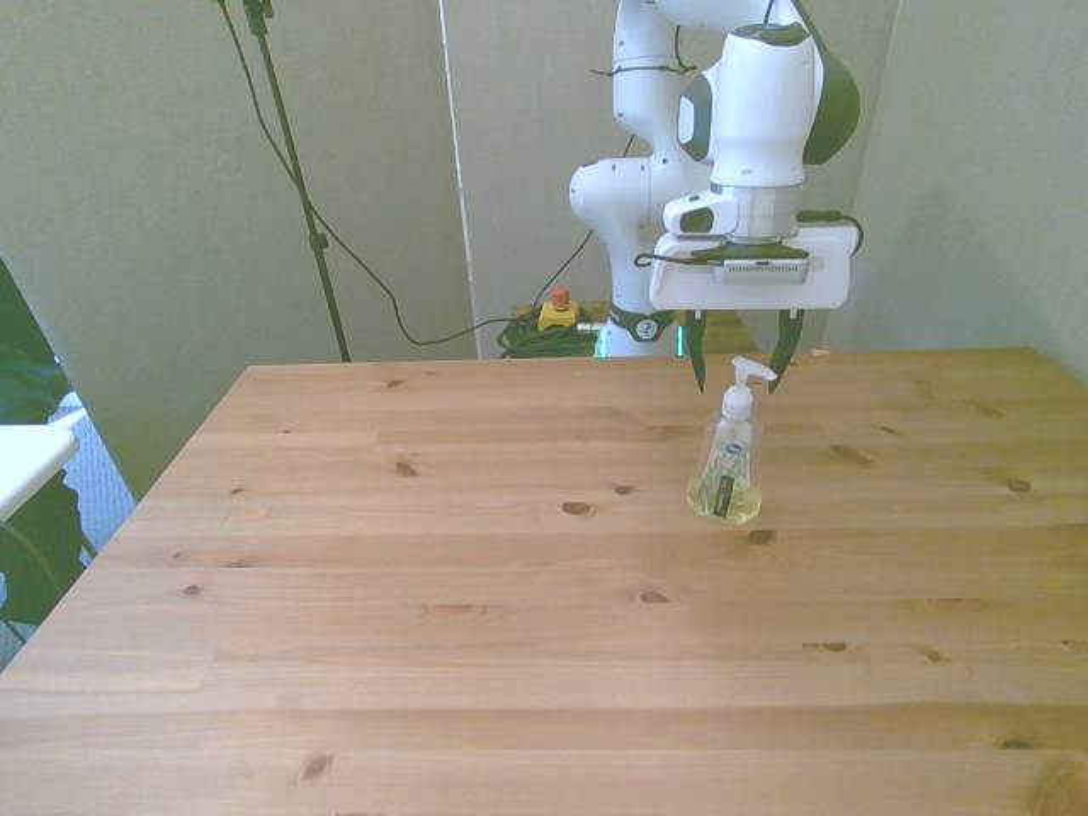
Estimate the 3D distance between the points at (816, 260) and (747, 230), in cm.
8.7
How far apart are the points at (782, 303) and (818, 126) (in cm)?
17.7
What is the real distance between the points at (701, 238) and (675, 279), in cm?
4.8
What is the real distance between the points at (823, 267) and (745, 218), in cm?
10.4
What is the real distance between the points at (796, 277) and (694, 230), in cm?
11.7
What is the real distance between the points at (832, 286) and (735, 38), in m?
0.25
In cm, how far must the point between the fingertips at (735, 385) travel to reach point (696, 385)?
4.6
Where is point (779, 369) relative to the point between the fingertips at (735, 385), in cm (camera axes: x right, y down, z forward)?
4.0, -1.6, -2.4
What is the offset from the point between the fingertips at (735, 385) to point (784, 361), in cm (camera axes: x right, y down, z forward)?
4.4, -2.4, -2.9
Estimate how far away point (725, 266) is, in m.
0.67
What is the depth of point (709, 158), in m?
0.67
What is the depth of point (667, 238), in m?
0.66
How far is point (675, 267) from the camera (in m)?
0.68
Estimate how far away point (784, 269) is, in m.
0.67
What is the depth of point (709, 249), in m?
0.66
